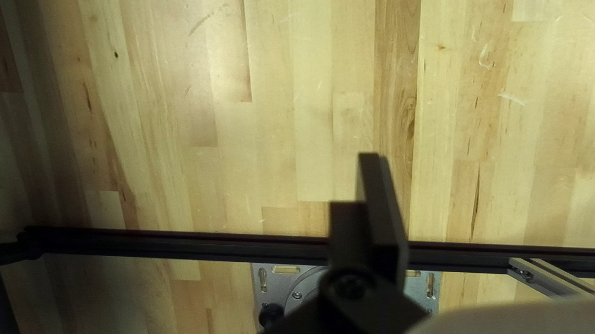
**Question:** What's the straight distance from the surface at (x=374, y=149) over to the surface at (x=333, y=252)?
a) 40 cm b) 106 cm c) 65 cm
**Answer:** a

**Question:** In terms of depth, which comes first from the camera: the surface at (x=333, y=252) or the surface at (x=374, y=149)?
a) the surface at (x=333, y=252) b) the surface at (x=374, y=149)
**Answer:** a

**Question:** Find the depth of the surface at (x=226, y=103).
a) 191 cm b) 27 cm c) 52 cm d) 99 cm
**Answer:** c

